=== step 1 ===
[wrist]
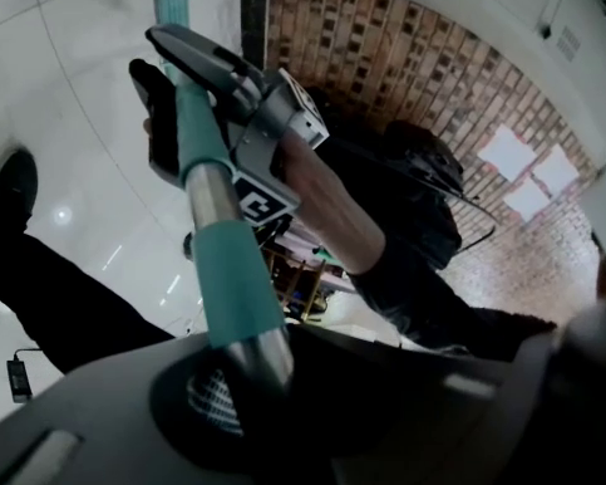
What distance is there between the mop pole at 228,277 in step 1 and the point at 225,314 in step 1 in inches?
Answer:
0.7 inches
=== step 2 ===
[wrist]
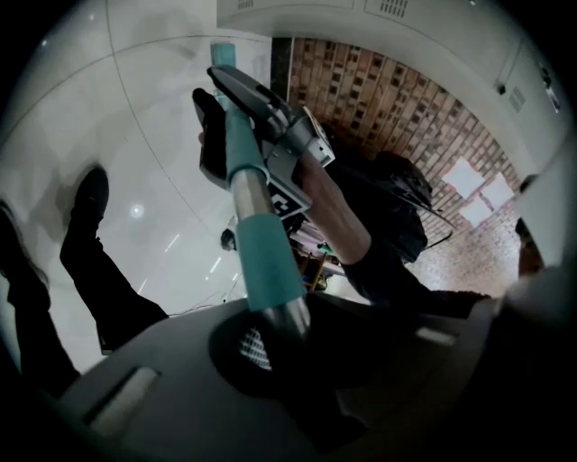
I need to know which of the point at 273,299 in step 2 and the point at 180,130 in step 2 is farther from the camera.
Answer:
The point at 180,130 in step 2
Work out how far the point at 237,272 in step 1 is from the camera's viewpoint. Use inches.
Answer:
3.3 inches
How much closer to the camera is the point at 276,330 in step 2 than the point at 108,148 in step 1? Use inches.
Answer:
8.7 inches
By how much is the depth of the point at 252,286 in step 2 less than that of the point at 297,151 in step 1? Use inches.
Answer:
3.5 inches
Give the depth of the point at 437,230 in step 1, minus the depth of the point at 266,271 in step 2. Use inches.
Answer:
27.0 inches
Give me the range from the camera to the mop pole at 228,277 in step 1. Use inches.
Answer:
3.2 inches
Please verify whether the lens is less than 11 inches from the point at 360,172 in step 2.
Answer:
No
